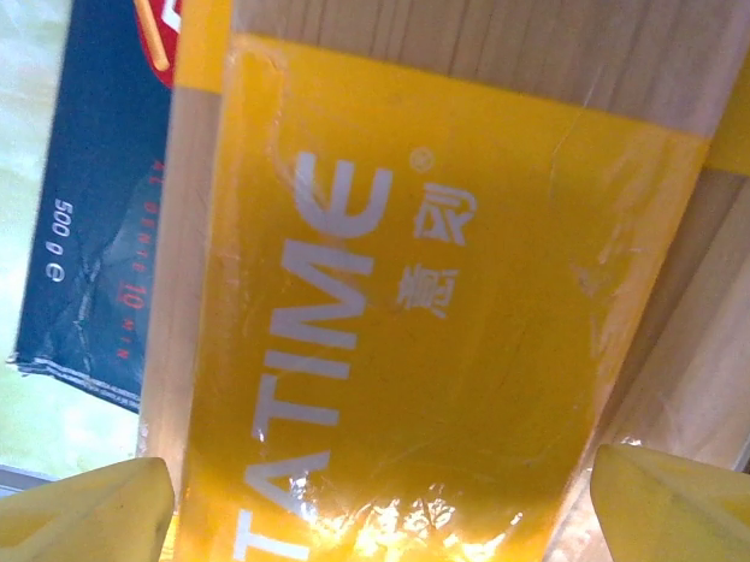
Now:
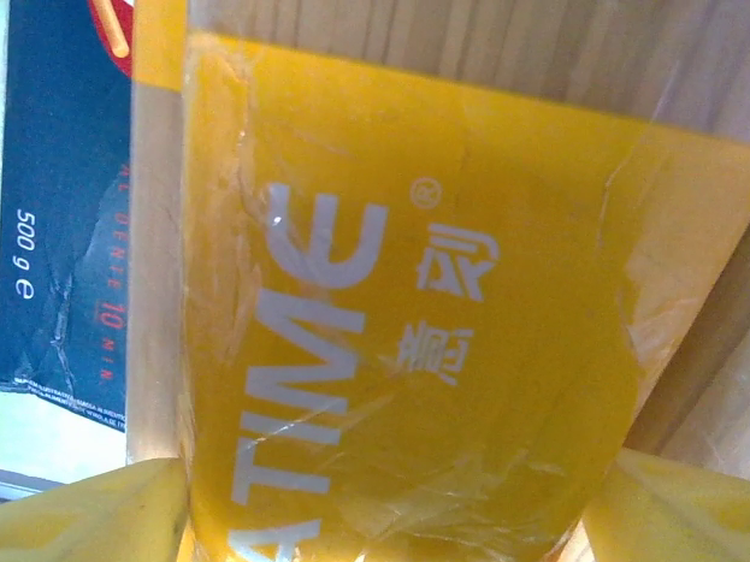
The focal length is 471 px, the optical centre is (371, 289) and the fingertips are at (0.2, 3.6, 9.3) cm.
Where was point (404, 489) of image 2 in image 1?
[402, 418]
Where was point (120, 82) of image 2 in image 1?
[159, 93]
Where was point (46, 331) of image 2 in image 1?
[70, 312]
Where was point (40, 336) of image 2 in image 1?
[64, 317]
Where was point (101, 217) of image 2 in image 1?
[132, 206]
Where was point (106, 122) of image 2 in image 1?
[143, 124]
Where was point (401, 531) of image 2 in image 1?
[400, 459]
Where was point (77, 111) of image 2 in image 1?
[118, 115]
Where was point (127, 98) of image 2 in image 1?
[165, 102]
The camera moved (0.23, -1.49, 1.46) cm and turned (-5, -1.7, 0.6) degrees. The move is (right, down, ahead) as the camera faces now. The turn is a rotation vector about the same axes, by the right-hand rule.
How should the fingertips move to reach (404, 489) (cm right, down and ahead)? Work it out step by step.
In image 1: (402, 418)
Lens distortion: small
Corrected for the turn = (402, 418) rotated by (5, 1.7, -0.6) degrees = (416, 375)
Disparity in y = 375 - 489 = -114 px
Pixels from centre = 375 - 289 = 86 px
Depth = (focal length × move down - pixels from centre × move ahead) / disparity = (471 × (-1.49) - 86 × 1.46) / (-114) = (-701.79 - 125.56) / (-114) = -827.35 / (-114) = 7.3 cm
Right of the camera = (x - centre x) × depth / focal length = (404 - 371) × 7.3 / 471 = 0.5 cm
Down from the camera = (y - centre y) × depth / focal length = (489 - 289) × 7.3 / 471 = 3.1 cm
Offset = (right, down, depth) - fingertips = (0.5, 3.1, 7.3) - (0.2, 3.6, 9.3) = (0.3, -0.5, -2.0) cm
Between the fingers? maybe
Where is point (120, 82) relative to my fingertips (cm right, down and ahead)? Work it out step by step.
In image 1: (159, 93)
Lens distortion: small
Corrected for the turn = (159, 93) rotated by (5, 1.7, -0.6) degrees = (165, 48)
Disparity in x = 165 - 120 = 45 px
Pixels from centre = 165 - 371 = -206 px
Depth = (focal length × move right - pixels from centre × move ahead) / disparity = (471 × 0.23 - (-206) × 1.46) / 45 = (108.33 - (-300.76)) / 45 = 409.09 / 45 = 9.1 cm
Right of the camera = (x - centre x) × depth / focal length = (120 - 371) × 9.1 / 471 = -4.8 cm
Down from the camera = (y - centre y) × depth / focal length = (82 - 289) × 9.1 / 471 = -4.0 cm
Offset = (right, down, depth) - fingertips = (-4.8, -4.0, 9.1) - (0.2, 3.6, 9.3) = (-5.0, -7.6, -0.2) cm
Between the fingers? no
